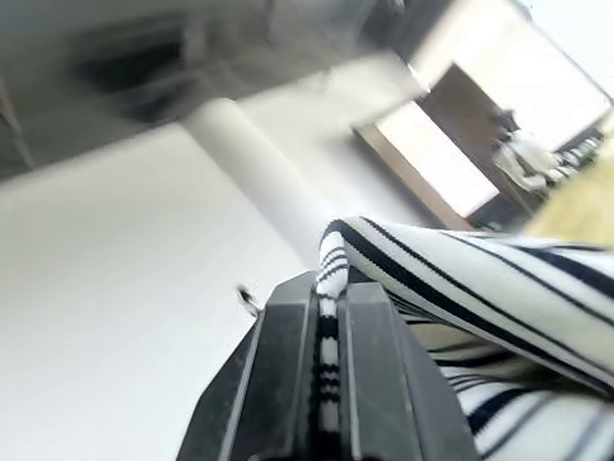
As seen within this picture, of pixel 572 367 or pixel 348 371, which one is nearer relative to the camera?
pixel 348 371

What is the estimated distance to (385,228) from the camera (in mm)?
103

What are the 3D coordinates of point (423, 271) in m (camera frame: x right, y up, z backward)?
(0.030, -0.011, -0.097)

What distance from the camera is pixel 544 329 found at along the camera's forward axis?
85 mm

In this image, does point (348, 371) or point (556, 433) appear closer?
point (348, 371)

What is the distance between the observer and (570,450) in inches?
3.19

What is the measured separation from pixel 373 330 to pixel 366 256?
0.04 m

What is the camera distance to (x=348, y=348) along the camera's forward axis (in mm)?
64

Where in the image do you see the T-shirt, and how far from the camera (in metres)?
(543, 304), 0.085 metres

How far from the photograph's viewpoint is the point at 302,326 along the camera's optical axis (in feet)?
0.23

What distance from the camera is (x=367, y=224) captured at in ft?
0.34

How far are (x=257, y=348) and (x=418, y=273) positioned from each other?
0.166 feet

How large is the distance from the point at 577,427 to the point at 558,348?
1.9 centimetres

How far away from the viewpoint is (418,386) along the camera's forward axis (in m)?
0.06

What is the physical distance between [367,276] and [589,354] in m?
0.06

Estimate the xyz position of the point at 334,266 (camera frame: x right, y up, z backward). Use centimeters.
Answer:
(0.6, -0.9, -9.0)

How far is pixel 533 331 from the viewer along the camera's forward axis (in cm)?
8.6
